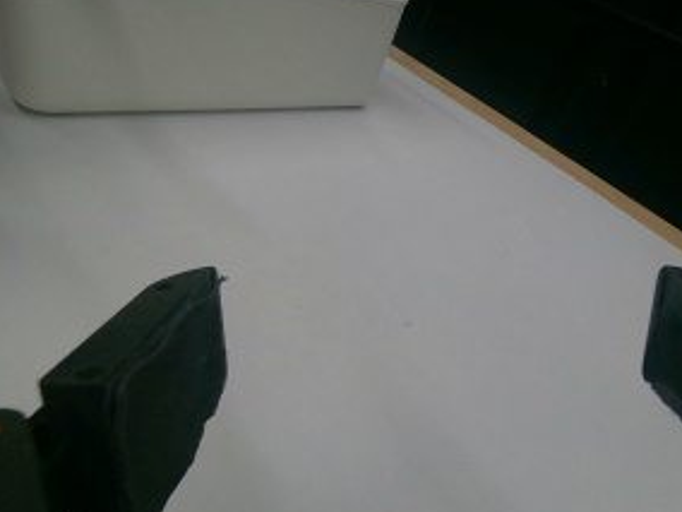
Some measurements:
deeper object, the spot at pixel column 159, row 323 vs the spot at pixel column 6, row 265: The spot at pixel column 6, row 265
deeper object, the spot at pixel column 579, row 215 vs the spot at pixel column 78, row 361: The spot at pixel column 579, row 215
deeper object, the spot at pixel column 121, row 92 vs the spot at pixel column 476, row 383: The spot at pixel column 121, row 92
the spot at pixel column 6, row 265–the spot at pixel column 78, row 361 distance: 19.0 cm
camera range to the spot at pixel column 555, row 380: 25.1 cm
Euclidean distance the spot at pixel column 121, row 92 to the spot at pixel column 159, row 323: 29.7 cm
